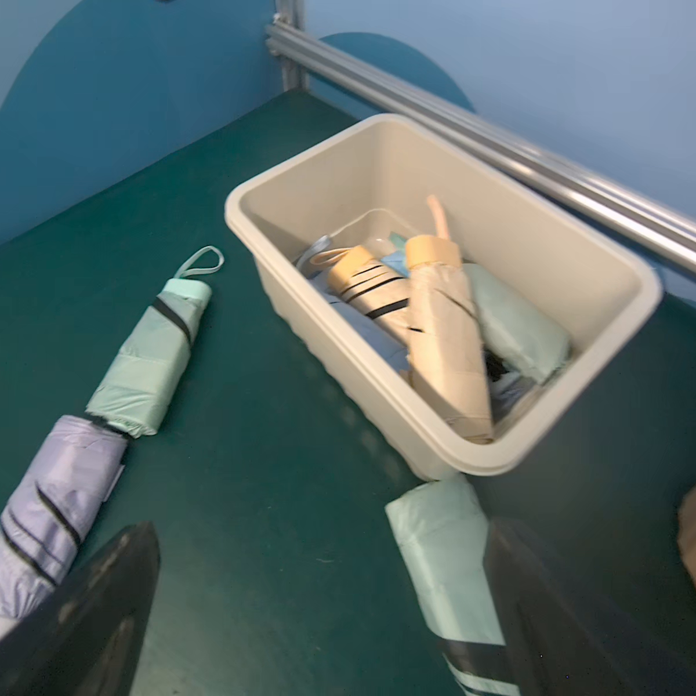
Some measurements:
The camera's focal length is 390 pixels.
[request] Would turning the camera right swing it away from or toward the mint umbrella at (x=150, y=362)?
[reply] Away from.
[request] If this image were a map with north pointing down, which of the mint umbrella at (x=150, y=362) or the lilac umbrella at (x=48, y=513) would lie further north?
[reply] The lilac umbrella.
